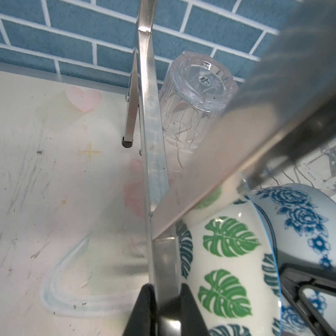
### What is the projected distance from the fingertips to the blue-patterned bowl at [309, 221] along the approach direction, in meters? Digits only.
0.036

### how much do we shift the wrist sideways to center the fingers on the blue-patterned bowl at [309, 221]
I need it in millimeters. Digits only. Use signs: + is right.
+96

